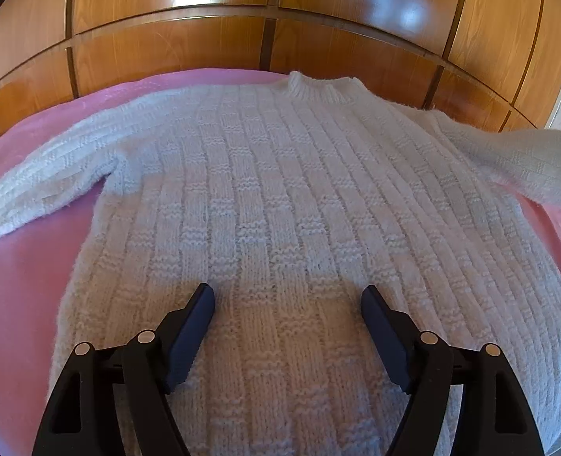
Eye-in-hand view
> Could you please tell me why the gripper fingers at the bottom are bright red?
They aren't red; they're black.
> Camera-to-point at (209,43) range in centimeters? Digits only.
34.3
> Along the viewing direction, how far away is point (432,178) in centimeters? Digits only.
18.1
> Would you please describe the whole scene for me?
A light grey ribbed knit garment is spread out over a pink surface, with its sleeve-like parts reaching out to the sides. Behind it is a curved, glossy brown wooden panel with dark vertical strips. Two black gripper fingers reach in from the bottom of the view.
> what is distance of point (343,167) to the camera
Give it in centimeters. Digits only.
18.0
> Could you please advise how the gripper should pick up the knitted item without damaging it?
Pinch a fold gently and lift slowly.
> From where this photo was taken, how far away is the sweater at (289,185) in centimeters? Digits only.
16.2
